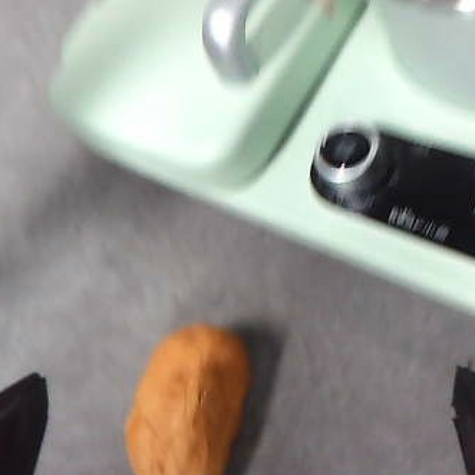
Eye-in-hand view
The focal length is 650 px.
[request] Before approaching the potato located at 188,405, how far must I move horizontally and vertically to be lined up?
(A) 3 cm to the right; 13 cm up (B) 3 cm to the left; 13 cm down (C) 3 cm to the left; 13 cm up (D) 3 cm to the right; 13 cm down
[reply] (B)
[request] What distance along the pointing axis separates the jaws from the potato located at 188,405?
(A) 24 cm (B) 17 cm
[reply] (B)
